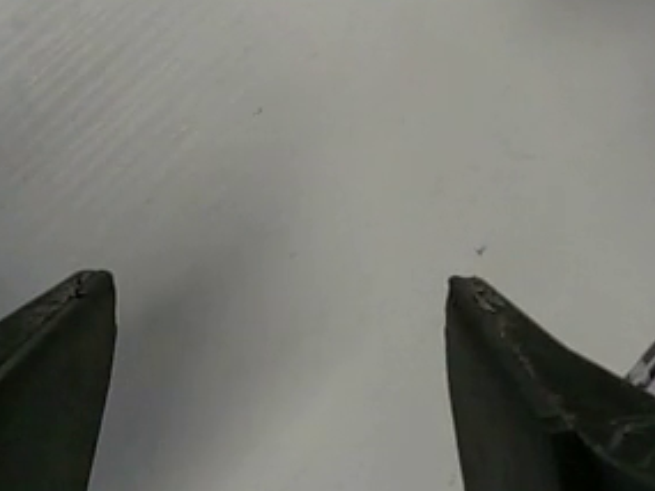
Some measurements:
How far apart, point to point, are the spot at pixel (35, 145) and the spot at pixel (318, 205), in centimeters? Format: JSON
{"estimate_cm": 8.8}
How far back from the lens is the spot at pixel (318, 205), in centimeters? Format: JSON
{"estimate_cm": 27.8}
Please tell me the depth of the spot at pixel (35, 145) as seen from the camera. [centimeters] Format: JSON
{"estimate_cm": 23.0}
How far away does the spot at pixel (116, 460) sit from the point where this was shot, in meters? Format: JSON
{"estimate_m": 0.265}
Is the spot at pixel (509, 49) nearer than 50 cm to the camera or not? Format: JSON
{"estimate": true}
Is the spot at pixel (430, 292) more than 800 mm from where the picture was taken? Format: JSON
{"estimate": false}
